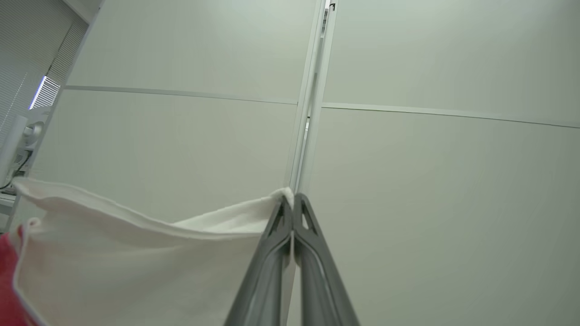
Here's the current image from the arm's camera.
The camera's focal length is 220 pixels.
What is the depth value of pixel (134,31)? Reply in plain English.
The camera is 86.3 cm from pixel (134,31).

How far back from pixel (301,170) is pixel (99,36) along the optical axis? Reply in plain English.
Pixel (99,36) is farther by 22.1 cm.

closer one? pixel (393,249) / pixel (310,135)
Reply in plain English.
Looks like pixel (393,249).

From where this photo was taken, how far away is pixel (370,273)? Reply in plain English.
Depth: 56.7 cm.

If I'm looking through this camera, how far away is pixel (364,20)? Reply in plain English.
Depth: 74.6 cm.

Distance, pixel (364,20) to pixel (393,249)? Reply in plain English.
Around 73.9 cm.

